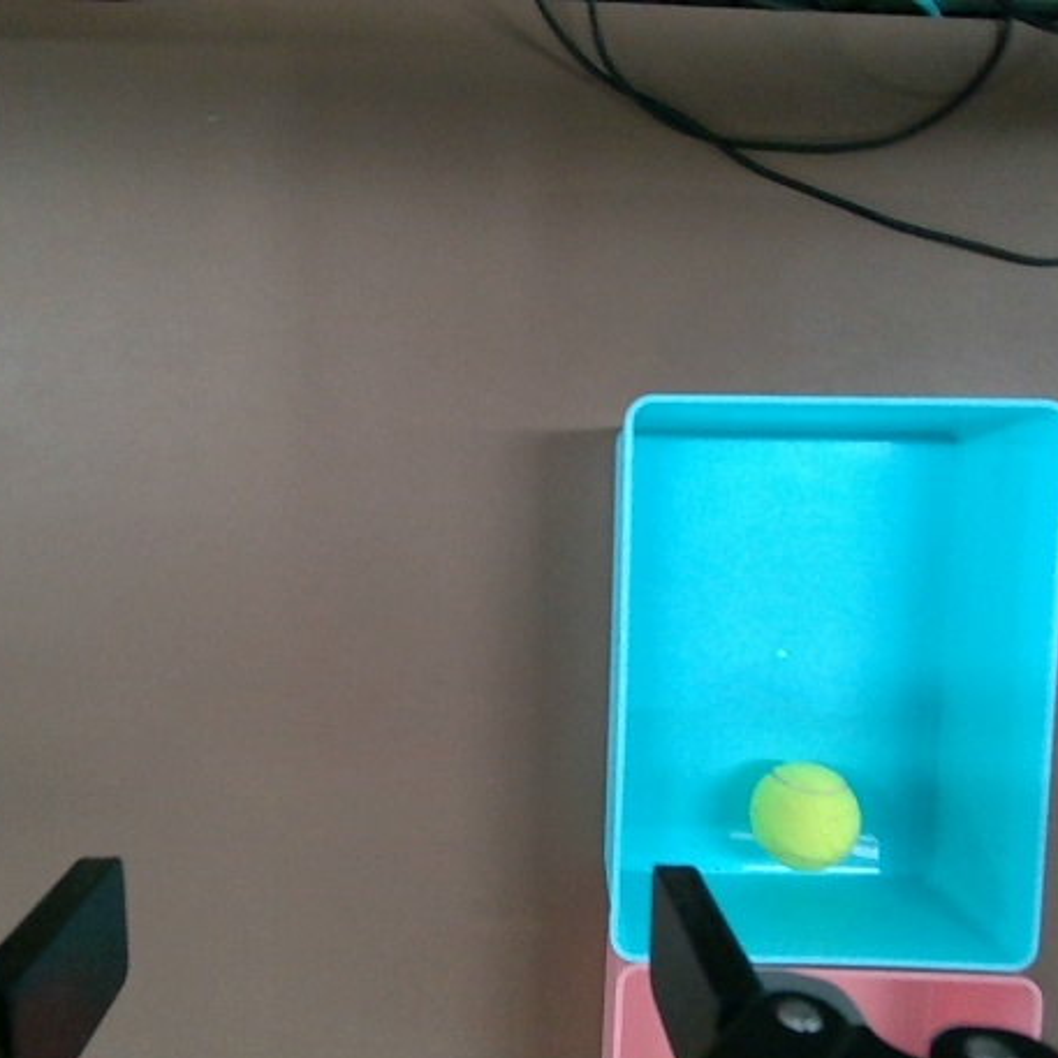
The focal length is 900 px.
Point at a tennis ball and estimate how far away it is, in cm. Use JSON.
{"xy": [806, 811], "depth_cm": 54.6}
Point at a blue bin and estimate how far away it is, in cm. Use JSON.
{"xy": [843, 566], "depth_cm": 58.4}
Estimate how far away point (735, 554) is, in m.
0.586
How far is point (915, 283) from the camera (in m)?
0.571
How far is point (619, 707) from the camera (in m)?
0.499
